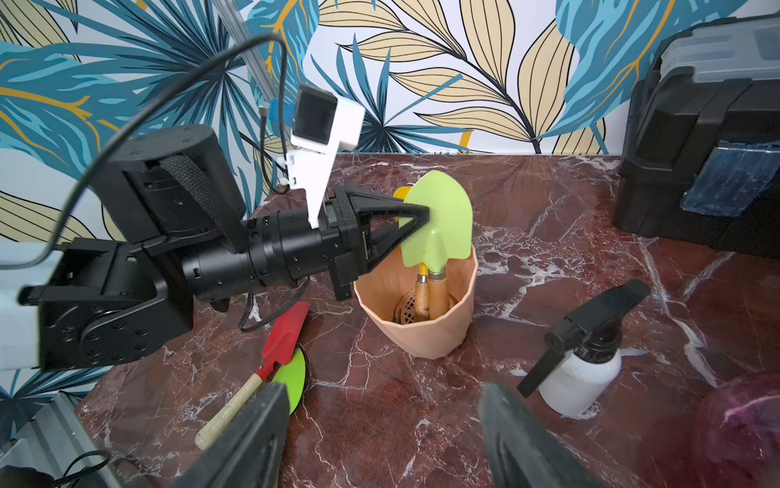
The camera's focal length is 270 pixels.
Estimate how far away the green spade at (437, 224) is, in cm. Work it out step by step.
Physical span ≈ 11.0 cm
Opposite edges: (434, 273), (441, 172)
Span in the image = √((441 − 434)² + (273 − 172)²) = 101 px
Depth = focal length × physical span ÷ span in the image = 270 × 11.0 ÷ 101 = 29.4 cm
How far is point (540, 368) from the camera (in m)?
0.190
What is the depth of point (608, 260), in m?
0.370
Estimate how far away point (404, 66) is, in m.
0.572
